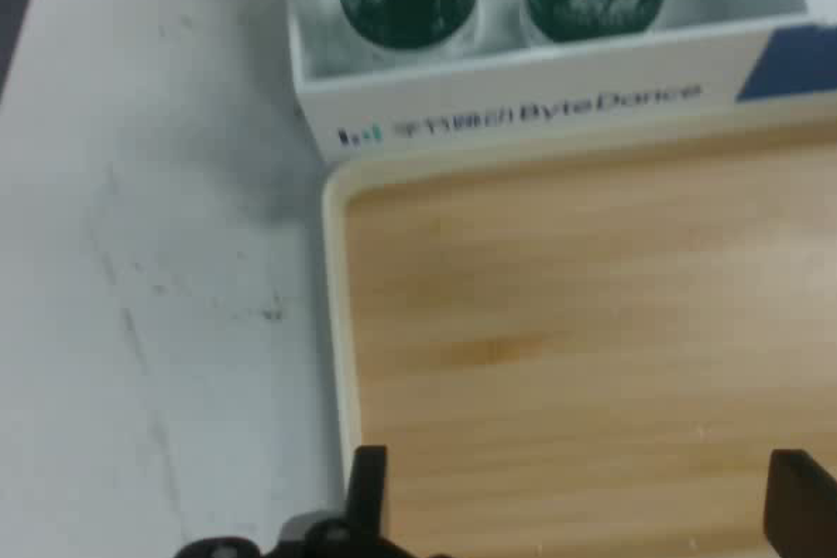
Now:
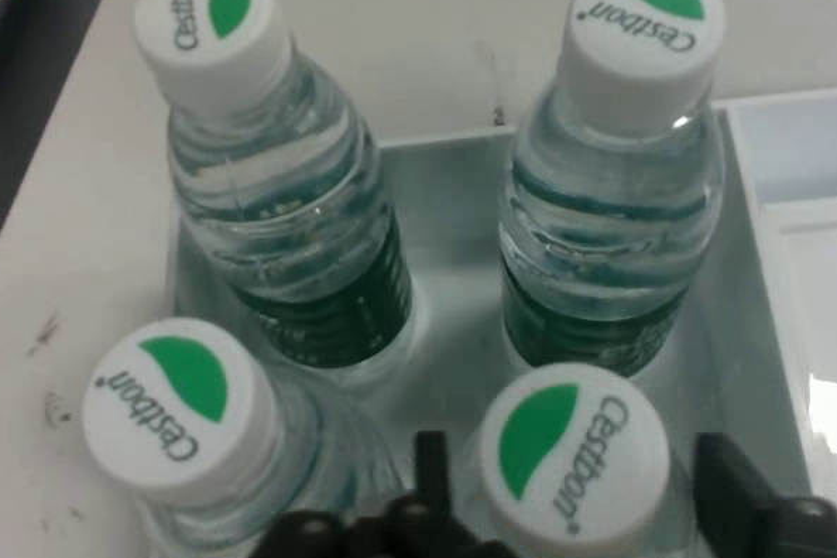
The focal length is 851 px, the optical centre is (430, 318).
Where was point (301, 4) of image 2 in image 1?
out of view
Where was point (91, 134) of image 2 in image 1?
out of view
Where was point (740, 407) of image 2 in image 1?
out of view
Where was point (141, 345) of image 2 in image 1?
out of view
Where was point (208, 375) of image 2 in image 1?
out of view
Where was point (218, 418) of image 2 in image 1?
out of view
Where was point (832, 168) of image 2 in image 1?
out of view
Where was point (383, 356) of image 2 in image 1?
out of view
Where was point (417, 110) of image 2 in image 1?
out of view
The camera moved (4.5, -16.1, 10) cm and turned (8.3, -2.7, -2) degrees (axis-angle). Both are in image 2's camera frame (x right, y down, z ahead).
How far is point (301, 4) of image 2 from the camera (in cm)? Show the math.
Same point in image 1: out of view, so can't triangulate
Depth by eye ≈ 42.5 cm
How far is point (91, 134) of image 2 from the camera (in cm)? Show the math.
Same point in image 1: out of view, so can't triangulate
Depth by eye ≈ 40.9 cm
